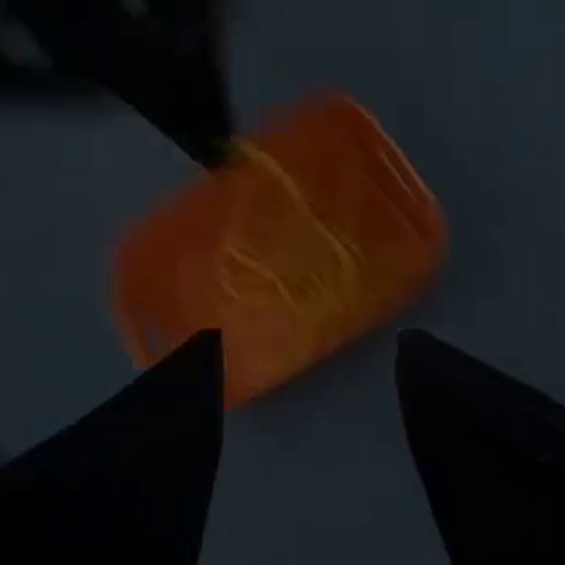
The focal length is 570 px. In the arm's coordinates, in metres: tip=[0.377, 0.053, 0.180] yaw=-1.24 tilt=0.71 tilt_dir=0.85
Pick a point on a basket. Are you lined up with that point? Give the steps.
Basket: at (285, 251)
Spot straight below the gripper: (437, 376)
Error right in the picture ≈ -0.072 m
Error up in the picture ≈ 0.066 m
Picture right, in the arm's axes = (cos(yaw), sin(yaw)) = (cos(-1.24), sin(-1.24)) = (0.325, -0.946)
Picture up, in the arm's axes = (-sin(yaw), cos(yaw)) = (0.946, 0.325)
Move = error right * picture right + error up * picture up = -0.072 * (0.325, -0.946) + 0.066 * (0.946, 0.325) = (0.039, 0.090) m
New position = tip + move = (0.377, 0.053) + (0.039, 0.090) = (0.416, 0.143) m
Distance to move = sqrt(0.039^2 + 0.090^2) = 0.098 m
Lined up (within 0.02 m)? 0.098 >= 0.02, so no
